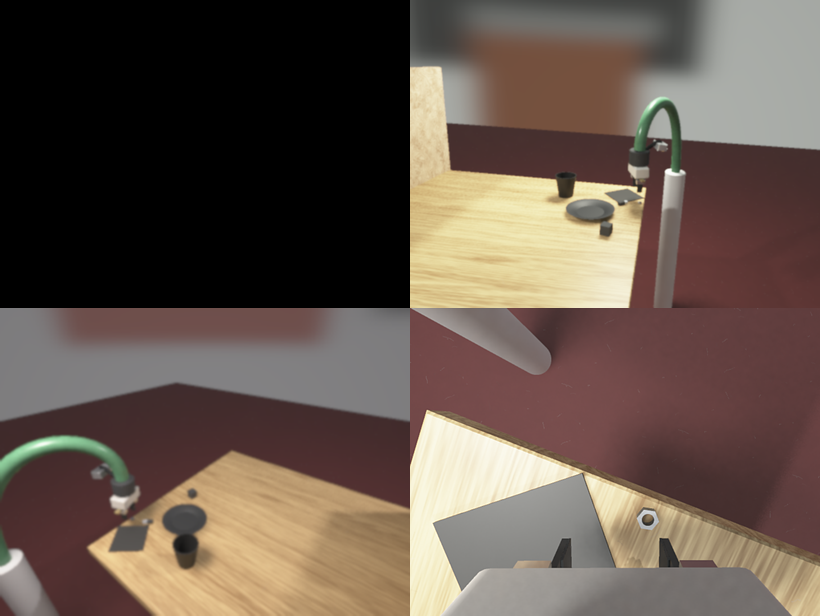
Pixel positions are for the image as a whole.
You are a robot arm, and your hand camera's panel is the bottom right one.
Need depth of the tile at x=526, y=531 from the camera. Tell me briefly.

20.0 cm, roughly.

Compare the depth of the nut at x=649, y=524 and the spot at x=580, y=367; which is closer to the camera? Tell me briefly.

The nut at x=649, y=524, it seems.

How far are the tile at x=526, y=531 and the spot at x=580, y=367 from each other? Tell me briefly.

Close to 74.6 cm.

What's the z-distance of the spot at x=692, y=527 from the camera? Tell me briefly.

About 20.0 cm.

The spot at x=588, y=421 is how far from the nut at x=649, y=524? Tell me briefly.

72.0 cm

is the spot at x=809, y=603 nearer to camera compared to the spot at x=572, y=328
Return a boolean.

true

